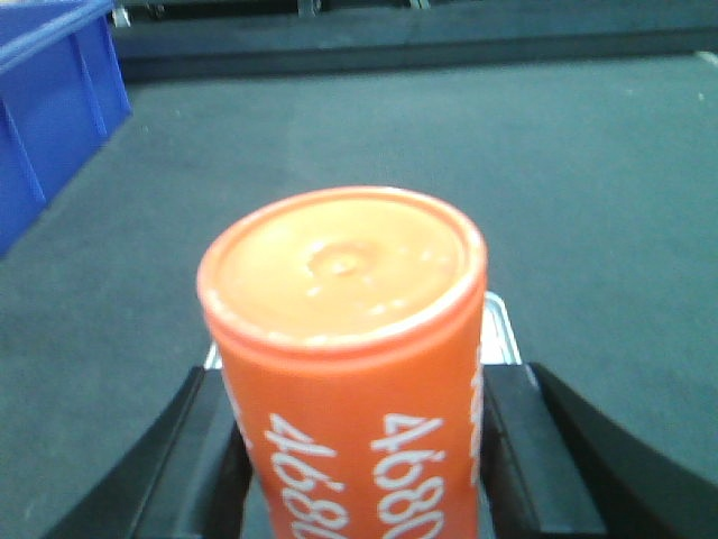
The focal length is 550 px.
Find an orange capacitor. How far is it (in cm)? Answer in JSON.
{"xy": [349, 372], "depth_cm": 7.0}
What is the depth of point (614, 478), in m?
0.069
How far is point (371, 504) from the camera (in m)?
0.084
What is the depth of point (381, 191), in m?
0.102
